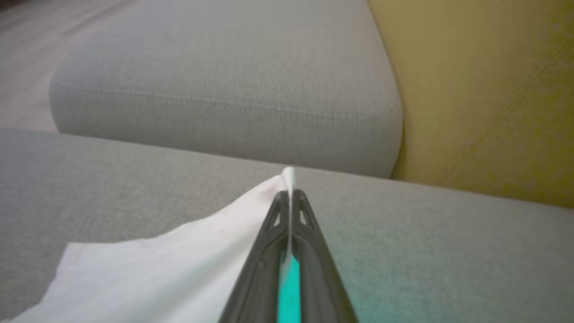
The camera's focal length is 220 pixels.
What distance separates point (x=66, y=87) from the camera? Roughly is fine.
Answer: Roughly 30 centimetres.
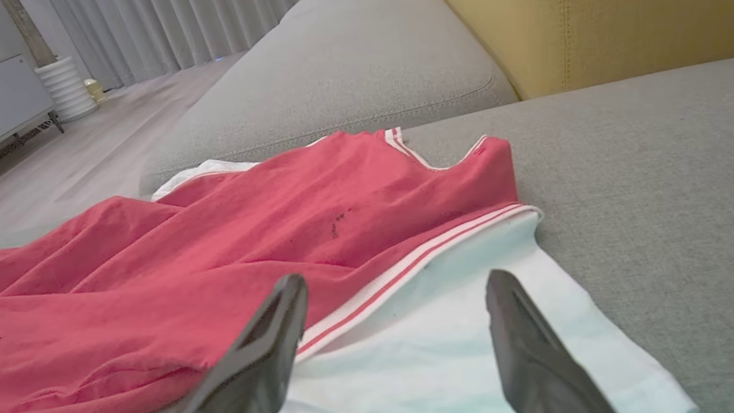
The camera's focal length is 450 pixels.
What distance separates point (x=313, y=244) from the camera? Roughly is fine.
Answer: Roughly 23 centimetres.
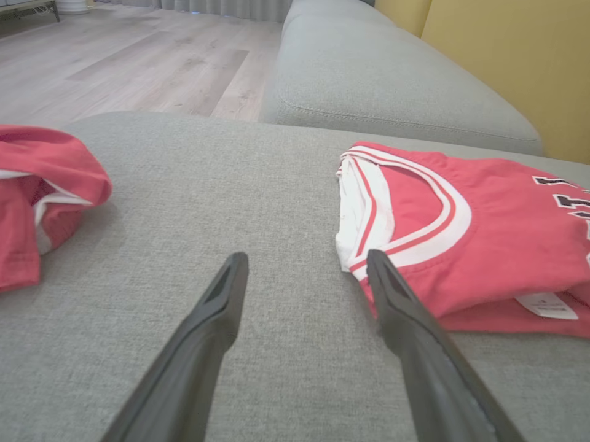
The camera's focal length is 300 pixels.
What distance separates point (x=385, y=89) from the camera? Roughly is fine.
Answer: Roughly 57 centimetres.
